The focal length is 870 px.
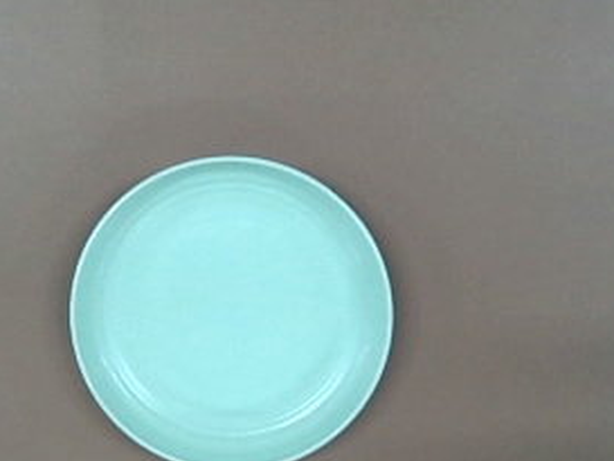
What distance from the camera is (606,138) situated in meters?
0.553

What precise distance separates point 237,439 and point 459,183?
21.5 cm

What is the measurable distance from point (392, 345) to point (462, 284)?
58 millimetres

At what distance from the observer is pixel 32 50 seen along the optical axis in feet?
1.762

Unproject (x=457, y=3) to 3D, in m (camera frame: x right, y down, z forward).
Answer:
(0.090, -0.136, 0.543)

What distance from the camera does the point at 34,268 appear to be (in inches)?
21.62

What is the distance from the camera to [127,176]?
21.49 inches

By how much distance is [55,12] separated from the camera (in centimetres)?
53.6

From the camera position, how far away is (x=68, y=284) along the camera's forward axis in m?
0.551

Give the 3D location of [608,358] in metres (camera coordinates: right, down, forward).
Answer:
(0.193, 0.083, 0.565)

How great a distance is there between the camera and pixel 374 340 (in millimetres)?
542

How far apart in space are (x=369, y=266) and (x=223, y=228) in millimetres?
94

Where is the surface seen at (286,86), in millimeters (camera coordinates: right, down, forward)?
(-13, -87, 544)

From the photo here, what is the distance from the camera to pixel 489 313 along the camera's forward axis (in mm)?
560

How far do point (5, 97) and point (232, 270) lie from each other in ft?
0.583

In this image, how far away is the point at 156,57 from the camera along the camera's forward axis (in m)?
0.540

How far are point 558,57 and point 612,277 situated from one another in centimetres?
14.1

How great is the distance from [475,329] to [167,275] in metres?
0.199
